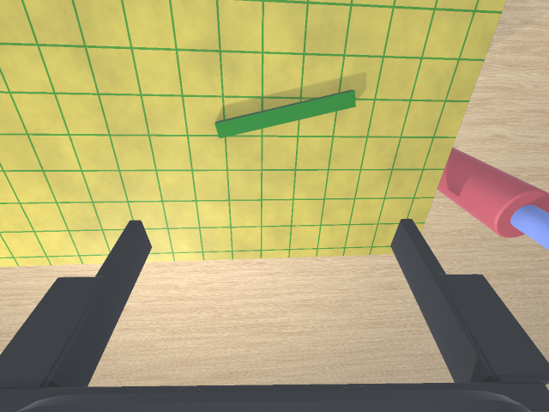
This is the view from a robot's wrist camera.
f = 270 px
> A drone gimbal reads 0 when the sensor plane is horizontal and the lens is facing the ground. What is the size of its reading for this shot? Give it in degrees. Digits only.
30
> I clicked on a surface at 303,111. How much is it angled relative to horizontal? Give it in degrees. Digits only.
0
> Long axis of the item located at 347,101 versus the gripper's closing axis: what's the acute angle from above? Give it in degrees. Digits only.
12
